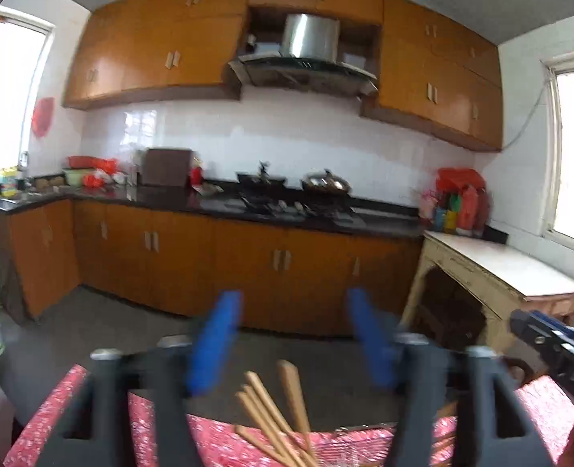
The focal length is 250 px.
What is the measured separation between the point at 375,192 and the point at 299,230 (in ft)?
2.693

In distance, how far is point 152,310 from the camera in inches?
56.86

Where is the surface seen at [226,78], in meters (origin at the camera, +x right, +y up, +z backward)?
(-0.367, 0.915, -1.244)

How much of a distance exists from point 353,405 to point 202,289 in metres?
1.024

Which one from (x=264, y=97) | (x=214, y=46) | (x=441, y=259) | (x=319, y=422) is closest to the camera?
(x=319, y=422)

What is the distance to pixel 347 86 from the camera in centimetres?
132.6

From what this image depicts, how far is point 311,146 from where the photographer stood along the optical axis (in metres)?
1.677

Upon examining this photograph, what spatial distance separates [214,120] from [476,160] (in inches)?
85.63

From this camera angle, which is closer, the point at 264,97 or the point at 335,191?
the point at 335,191

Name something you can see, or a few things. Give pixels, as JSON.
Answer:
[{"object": "single chopstick", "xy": [293, 394]}]

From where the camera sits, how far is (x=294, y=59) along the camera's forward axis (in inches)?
44.19

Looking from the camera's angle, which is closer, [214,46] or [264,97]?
[214,46]

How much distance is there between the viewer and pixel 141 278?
4.437 ft

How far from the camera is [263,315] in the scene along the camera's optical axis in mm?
1399

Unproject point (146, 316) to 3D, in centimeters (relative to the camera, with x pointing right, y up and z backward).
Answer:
(-92.0, -54.1, -137.0)

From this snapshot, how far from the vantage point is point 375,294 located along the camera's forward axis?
135.1 cm

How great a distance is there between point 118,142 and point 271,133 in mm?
1344

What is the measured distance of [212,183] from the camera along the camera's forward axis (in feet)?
5.674
